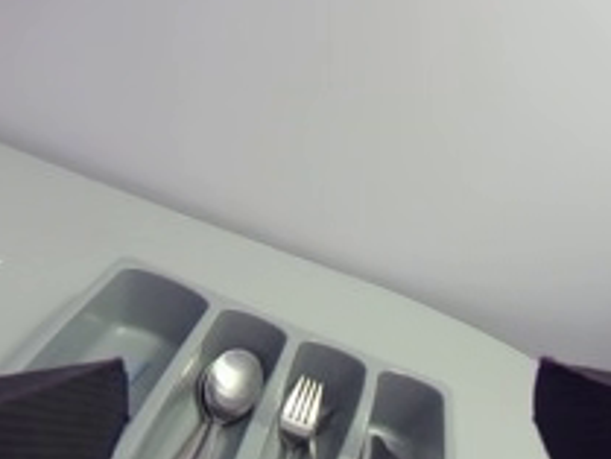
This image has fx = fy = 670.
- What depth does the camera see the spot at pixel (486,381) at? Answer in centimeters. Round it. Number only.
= 67
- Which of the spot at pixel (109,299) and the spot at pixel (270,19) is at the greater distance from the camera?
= spot at pixel (270,19)
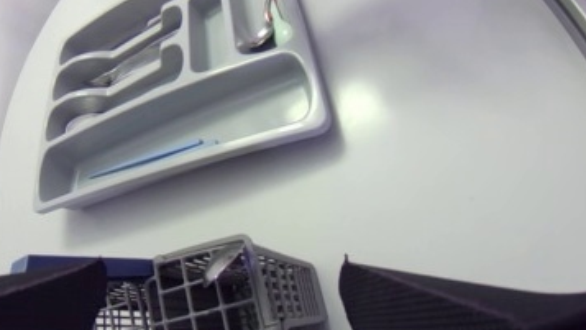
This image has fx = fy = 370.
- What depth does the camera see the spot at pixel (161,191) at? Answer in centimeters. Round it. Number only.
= 37
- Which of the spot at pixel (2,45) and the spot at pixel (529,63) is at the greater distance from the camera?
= spot at pixel (2,45)
